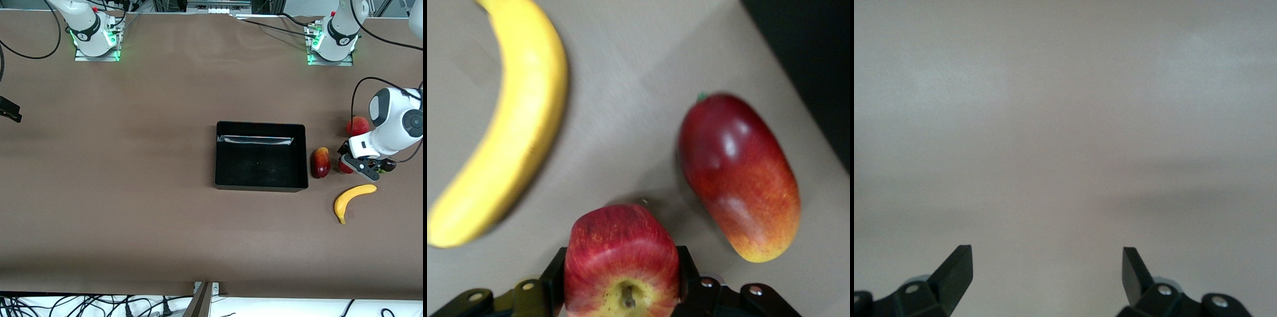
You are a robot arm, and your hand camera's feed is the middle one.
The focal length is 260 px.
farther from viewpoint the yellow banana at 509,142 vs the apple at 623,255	the yellow banana
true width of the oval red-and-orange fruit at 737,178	5.9 cm
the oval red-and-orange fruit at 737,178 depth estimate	15.2 cm
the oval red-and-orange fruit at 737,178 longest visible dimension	11.1 cm
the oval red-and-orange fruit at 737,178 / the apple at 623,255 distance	8.0 cm
